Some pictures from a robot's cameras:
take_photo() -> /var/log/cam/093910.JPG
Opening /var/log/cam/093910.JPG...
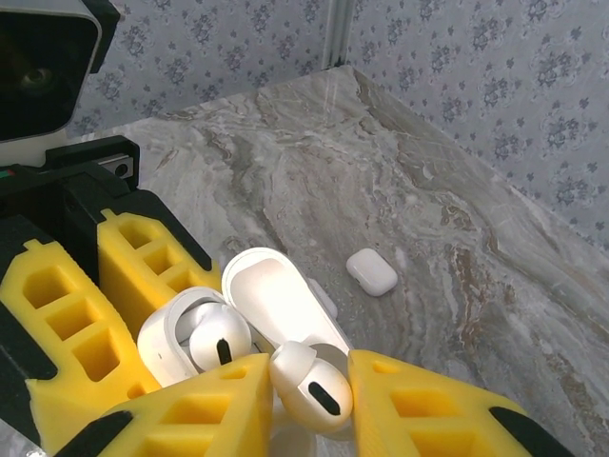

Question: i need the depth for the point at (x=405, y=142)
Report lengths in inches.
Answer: 24.9 in.

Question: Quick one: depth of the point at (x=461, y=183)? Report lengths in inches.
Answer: 22.8 in.

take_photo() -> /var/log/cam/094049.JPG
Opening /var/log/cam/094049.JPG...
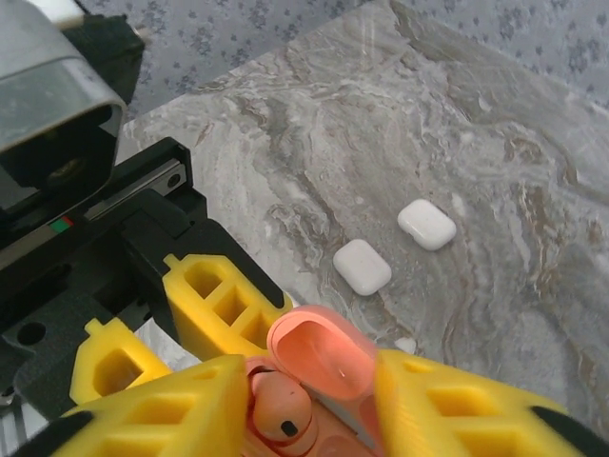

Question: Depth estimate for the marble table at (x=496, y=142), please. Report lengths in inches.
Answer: 18.6 in.

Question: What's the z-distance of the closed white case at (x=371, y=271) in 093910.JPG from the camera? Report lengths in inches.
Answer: 17.3 in.

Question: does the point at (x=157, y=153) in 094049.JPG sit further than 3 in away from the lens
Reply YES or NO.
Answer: YES.

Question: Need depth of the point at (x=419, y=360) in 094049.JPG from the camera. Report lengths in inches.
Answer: 3.3 in.

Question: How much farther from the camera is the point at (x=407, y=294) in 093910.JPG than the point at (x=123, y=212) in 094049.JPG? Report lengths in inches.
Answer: 13.2 in.

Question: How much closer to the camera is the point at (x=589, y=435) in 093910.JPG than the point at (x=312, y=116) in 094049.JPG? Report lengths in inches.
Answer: 7.3 in.

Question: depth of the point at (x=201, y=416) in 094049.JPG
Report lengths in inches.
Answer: 2.5 in.

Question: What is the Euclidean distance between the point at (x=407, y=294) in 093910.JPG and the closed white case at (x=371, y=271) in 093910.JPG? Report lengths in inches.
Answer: 2.1 in.

